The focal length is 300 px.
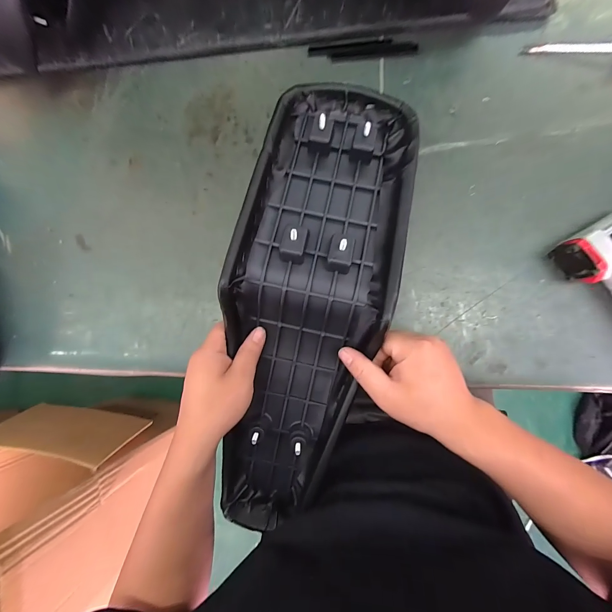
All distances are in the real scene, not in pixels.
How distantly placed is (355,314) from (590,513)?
0.264 m

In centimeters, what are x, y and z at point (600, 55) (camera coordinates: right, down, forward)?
(35.8, -30.4, 36.3)

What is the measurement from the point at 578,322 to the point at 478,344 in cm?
11.6

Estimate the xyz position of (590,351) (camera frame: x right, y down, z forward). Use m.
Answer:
(0.336, 0.054, 0.353)

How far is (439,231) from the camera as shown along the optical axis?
378 mm

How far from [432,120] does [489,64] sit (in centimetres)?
9.5

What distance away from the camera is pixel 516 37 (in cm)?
37.4

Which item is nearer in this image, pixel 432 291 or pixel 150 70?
pixel 432 291

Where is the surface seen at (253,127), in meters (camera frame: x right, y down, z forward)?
(-0.074, -0.252, 0.423)

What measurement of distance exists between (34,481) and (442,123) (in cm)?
136.6

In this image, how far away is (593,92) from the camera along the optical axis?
0.362 metres

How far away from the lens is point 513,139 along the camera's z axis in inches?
14.85

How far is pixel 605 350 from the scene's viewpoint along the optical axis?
13.82 inches

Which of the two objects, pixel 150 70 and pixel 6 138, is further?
pixel 6 138

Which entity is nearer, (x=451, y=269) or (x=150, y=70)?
(x=451, y=269)

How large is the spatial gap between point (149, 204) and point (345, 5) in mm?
376

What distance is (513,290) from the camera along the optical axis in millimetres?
367

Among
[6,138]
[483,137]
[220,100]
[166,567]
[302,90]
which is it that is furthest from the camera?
[6,138]

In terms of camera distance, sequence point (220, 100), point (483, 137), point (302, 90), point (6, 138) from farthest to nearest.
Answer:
point (6, 138)
point (220, 100)
point (483, 137)
point (302, 90)

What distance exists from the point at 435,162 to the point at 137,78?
0.462 m

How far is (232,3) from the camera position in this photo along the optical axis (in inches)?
16.20

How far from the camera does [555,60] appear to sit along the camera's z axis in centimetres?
37.0

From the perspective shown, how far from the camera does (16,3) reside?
0.344 metres
